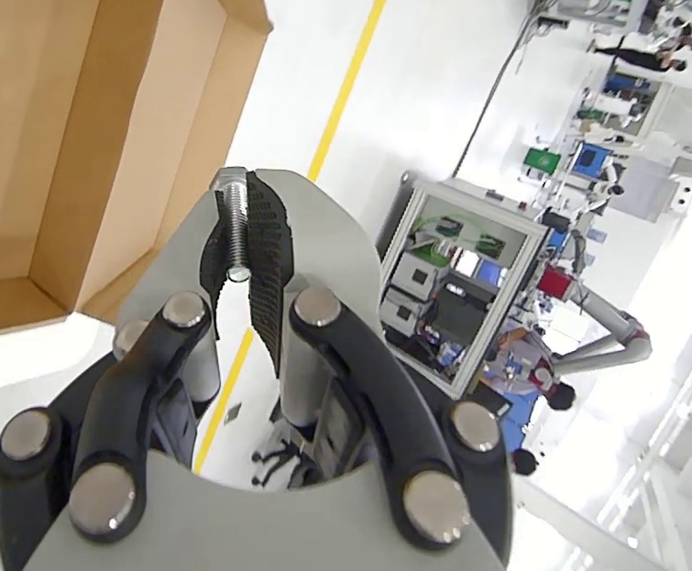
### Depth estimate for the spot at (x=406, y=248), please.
3.03 meters.

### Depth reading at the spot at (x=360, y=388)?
0.08 meters.

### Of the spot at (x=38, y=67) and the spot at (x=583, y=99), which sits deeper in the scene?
The spot at (x=583, y=99).

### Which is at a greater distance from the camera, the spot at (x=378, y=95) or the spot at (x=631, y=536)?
The spot at (x=631, y=536).

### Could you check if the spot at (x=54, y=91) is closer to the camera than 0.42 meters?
Yes.

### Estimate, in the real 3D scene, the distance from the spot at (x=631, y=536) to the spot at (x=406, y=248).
6.64 meters.

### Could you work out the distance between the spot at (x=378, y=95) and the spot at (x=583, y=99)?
5.76 meters.

